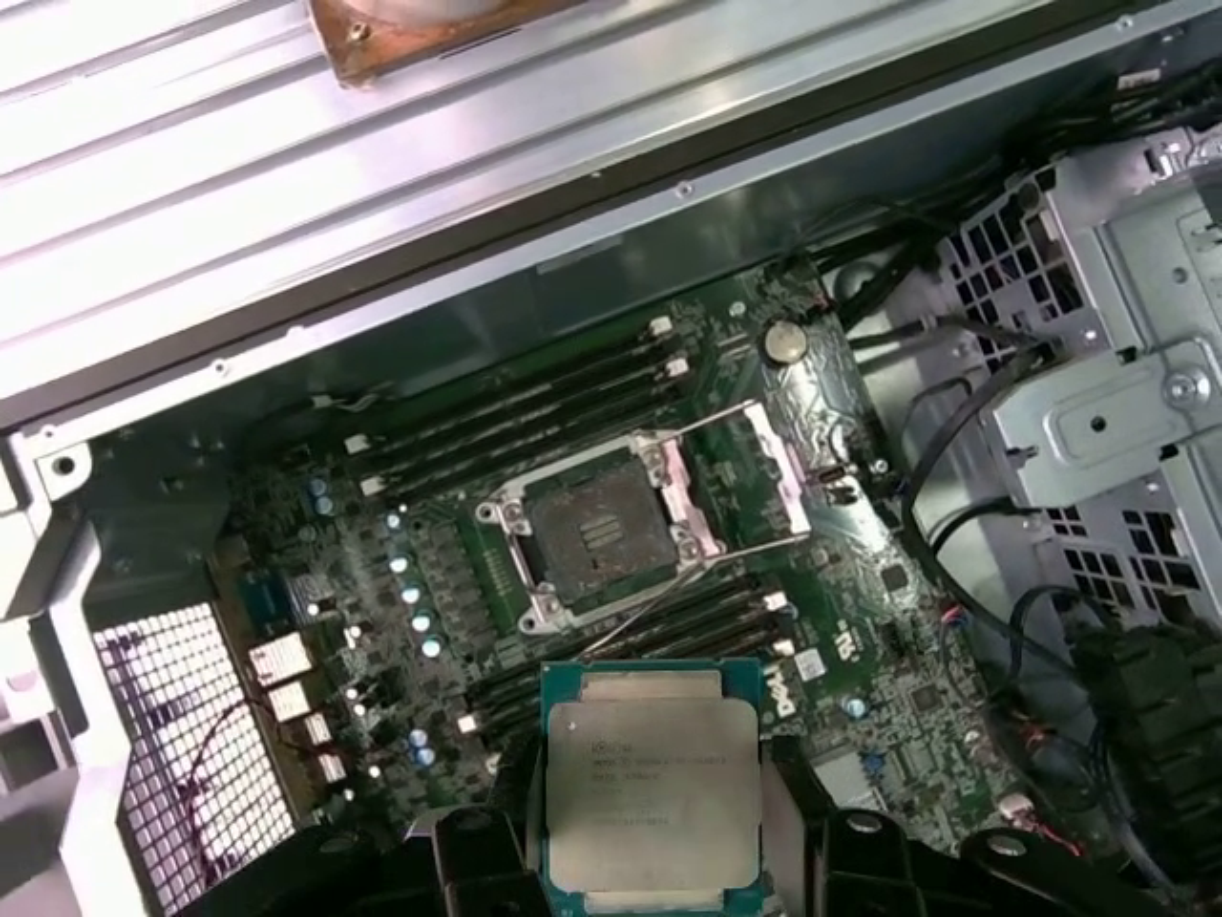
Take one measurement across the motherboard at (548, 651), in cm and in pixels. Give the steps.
Physical size ≈ 27.9 cm
Opposite edges: (315, 723), (896, 545)
Size in the image = √((896 - 315)² + (723 - 545)²) = 608 px
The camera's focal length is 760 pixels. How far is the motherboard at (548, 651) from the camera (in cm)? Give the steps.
Distance = focal length · physical size / size in the image = 760 · 27.9 / 608 = 34.9 cm
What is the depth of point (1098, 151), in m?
0.28
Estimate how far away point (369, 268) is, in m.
0.21
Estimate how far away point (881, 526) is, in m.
0.36
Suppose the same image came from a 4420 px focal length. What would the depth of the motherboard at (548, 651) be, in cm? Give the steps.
Distance = focal length · physical size / size in the image = 4420 · 27.9 / 608 = 202.8 cm
